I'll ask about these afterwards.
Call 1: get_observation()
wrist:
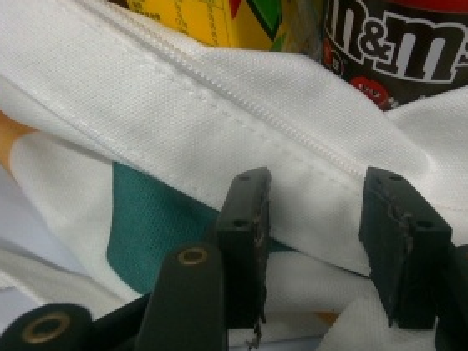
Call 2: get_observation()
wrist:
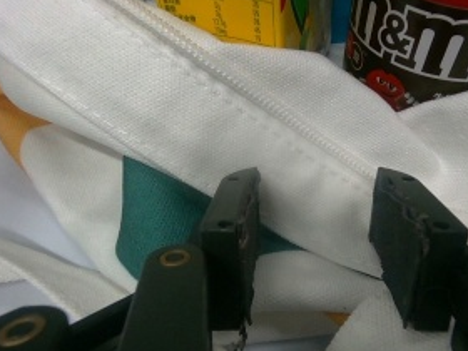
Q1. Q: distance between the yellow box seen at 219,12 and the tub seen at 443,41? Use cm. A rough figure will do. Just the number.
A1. 6

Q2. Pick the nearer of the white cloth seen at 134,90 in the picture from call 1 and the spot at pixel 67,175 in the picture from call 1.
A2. white cloth seen at 134,90 in the picture from call 1

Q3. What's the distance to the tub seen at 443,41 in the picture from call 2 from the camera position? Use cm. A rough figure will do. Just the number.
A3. 9

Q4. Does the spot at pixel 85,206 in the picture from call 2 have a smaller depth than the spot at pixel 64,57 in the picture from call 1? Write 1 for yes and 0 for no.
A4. 0

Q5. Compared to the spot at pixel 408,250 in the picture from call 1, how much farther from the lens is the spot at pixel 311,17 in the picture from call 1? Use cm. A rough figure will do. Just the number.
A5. 8

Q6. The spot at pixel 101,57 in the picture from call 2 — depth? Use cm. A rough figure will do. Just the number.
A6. 10

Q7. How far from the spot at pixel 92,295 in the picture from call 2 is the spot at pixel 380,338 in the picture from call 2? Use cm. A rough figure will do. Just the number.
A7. 7

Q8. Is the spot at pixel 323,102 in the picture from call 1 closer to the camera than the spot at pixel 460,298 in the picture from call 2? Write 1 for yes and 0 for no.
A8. 0

